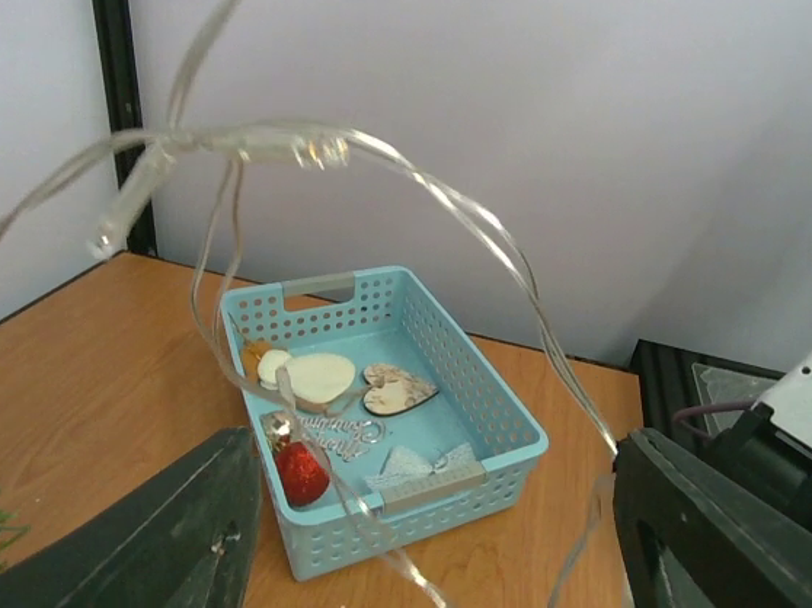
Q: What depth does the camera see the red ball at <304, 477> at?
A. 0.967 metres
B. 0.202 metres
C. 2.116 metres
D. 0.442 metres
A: D
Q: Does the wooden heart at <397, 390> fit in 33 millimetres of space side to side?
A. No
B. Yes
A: A
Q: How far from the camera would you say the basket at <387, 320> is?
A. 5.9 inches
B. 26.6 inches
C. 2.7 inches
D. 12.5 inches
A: B
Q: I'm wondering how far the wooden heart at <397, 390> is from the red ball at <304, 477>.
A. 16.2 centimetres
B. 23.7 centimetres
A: A
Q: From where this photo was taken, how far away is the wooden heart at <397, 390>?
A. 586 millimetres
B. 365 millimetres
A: A
